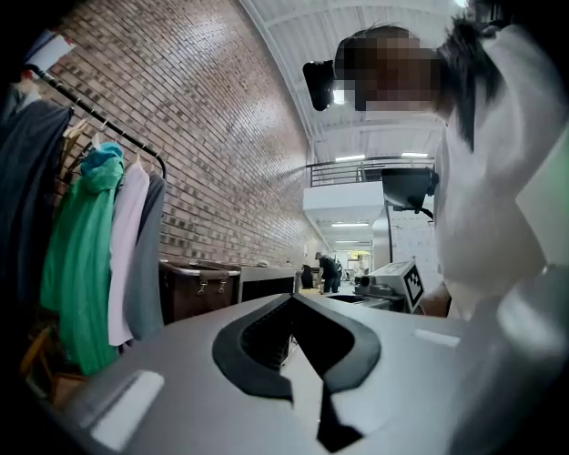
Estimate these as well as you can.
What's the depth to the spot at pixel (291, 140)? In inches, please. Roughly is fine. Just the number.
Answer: 113
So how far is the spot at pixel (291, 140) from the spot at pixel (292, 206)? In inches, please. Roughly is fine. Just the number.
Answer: 62
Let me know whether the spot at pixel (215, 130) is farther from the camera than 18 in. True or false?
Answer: True.
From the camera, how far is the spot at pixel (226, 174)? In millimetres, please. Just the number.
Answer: 1193
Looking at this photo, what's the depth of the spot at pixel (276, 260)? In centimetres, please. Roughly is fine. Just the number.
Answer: 211
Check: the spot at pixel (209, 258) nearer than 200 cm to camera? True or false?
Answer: True.
